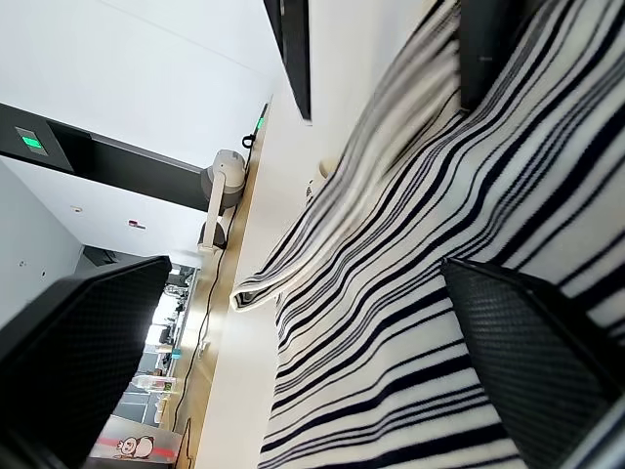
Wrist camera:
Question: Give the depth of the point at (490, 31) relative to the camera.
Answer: The camera is 9.9 centimeters from the point at (490, 31).

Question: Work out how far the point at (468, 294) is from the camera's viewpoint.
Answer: 8.1 centimeters, roughly.

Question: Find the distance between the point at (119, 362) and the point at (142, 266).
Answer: Around 2.5 centimeters, point to point.

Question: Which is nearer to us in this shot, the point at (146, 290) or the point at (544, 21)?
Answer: The point at (146, 290), by the look of it.

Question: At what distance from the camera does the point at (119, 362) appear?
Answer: Roughly 7.1 centimeters.

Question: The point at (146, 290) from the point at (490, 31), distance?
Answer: It comes to 13.7 centimeters.

